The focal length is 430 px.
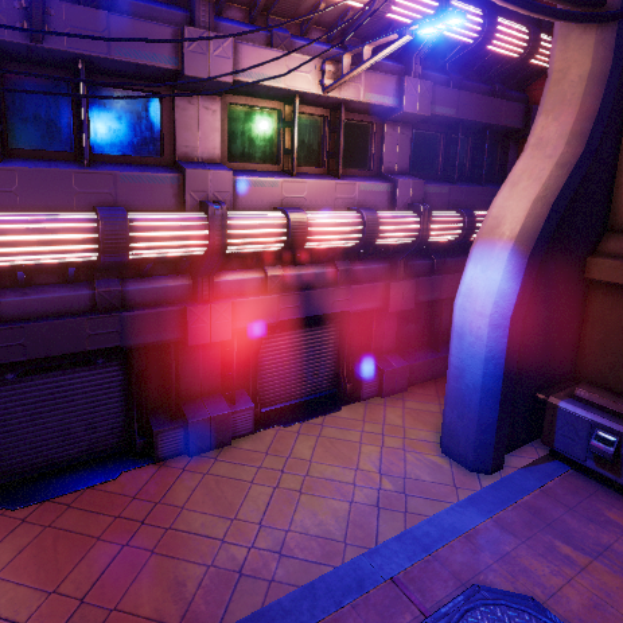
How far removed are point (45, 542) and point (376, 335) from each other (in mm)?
7862

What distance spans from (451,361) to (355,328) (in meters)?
2.68

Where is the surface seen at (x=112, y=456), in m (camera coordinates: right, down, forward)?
(-3.80, 2.70, 8.40)

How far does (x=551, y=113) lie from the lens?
8.21 metres

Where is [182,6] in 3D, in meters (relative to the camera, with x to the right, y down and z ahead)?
(-2.23, -5.27, 6.79)

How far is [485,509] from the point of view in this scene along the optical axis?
25.3ft

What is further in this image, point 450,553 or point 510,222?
point 510,222

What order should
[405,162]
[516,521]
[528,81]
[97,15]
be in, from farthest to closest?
[528,81], [405,162], [516,521], [97,15]

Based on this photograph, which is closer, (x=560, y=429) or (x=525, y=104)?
(x=560, y=429)

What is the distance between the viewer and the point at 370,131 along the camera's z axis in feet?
32.7

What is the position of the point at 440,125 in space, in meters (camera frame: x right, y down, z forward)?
(3.38, -4.91, 10.94)

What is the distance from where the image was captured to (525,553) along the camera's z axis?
6.91m

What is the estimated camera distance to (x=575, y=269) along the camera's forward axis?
913 cm

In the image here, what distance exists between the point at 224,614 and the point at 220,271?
5.28m

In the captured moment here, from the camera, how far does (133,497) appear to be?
751 centimetres

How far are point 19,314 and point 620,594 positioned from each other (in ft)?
31.0

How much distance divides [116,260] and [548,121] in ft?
27.4

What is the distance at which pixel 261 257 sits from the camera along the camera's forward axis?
822cm

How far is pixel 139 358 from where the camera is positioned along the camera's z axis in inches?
310

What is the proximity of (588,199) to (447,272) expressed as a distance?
3.95 metres

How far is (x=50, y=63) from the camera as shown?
19.8 feet

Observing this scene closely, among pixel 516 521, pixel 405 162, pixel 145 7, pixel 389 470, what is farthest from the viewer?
pixel 405 162

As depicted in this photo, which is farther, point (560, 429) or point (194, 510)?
point (560, 429)
